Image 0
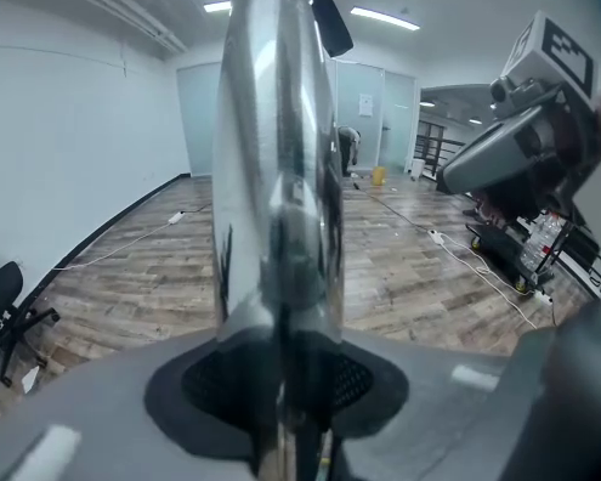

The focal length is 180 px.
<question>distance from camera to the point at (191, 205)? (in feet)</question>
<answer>7 feet</answer>
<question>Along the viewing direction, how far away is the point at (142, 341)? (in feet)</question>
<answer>2 feet</answer>
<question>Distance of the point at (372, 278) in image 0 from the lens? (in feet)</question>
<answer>4 feet</answer>
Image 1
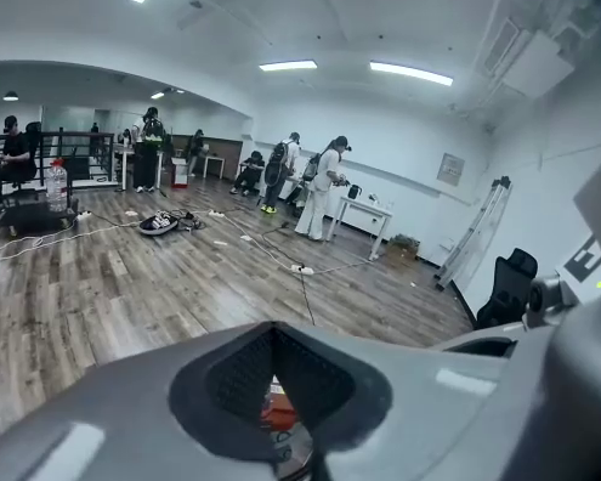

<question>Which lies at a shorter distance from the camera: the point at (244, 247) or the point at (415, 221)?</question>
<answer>the point at (244, 247)</answer>
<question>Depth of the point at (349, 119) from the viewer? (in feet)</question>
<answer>12 feet</answer>
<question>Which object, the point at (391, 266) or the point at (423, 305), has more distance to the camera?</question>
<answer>the point at (391, 266)</answer>
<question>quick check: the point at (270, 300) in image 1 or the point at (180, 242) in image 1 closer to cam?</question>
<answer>the point at (270, 300) in image 1</answer>
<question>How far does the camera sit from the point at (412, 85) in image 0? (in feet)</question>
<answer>10 feet</answer>
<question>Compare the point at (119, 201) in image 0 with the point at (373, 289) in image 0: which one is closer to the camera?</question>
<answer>the point at (373, 289) in image 0</answer>
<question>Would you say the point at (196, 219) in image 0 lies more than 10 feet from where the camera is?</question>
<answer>no</answer>
